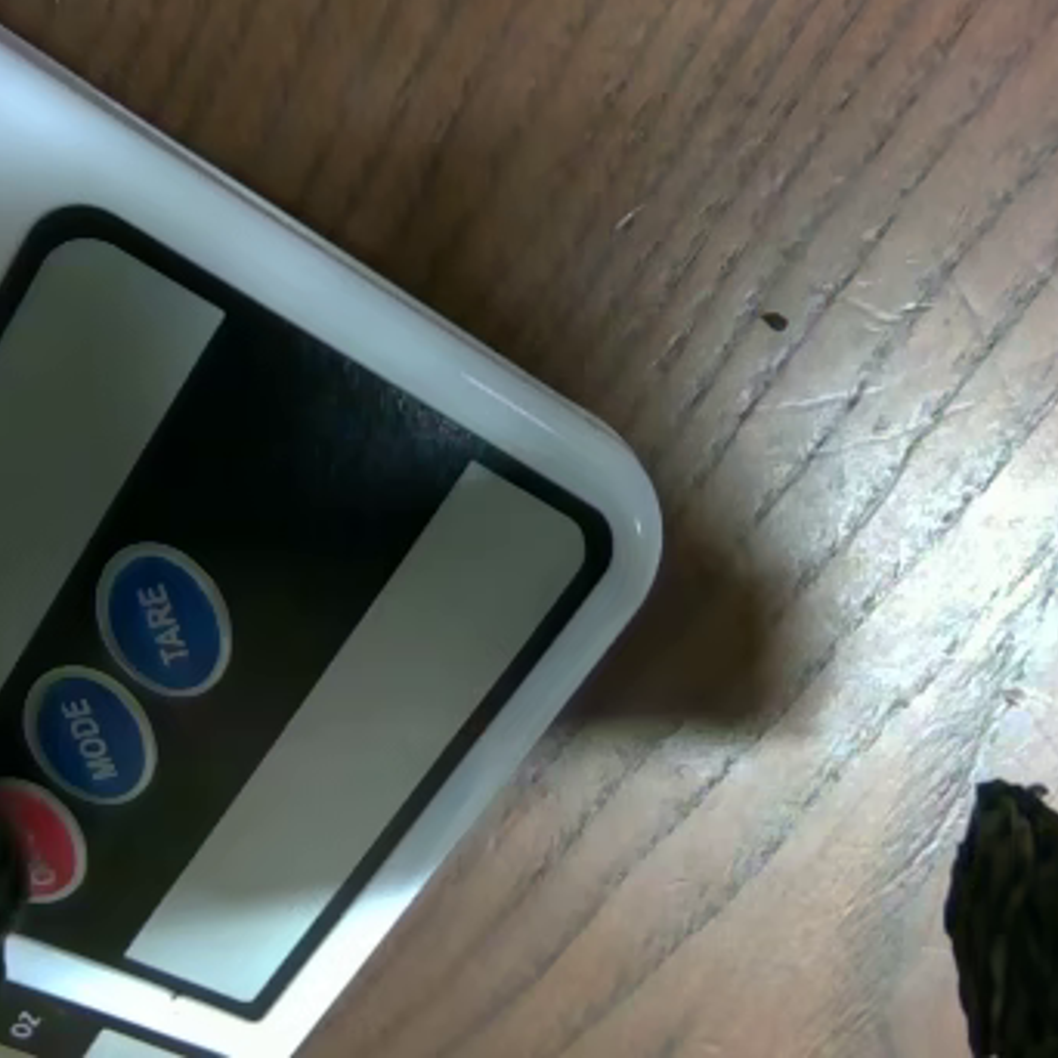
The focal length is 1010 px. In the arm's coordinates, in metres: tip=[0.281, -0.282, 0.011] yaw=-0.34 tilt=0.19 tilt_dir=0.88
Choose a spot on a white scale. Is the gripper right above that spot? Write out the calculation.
White scale: at (23, 490)
Where the gripper would land: (480, 817)
Error right in the image: about -0.037 m
Error up in the image: about 0.037 m
Image right, in the arm's axes = (cos(yaw), sin(yaw)) = (cos(-0.34), sin(-0.34)) = (0.943, -0.333)
Image up, in the arm's axes = (-sin(yaw), cos(yaw)) = (0.333, 0.943)
Move = error right * image right + error up * image up = -0.037 * (0.943, -0.333) + 0.037 * (0.333, 0.943) = (-0.023, 0.047) m
Target = tip + move = (0.281, -0.282) + (-0.023, 0.047) = (0.258, -0.235) m
Length of the move = sqrt((-0.023)^2 + 0.047^2) = 0.052 m
Lined up (within 0.02 m)? 0.052 >= 0.02, so no
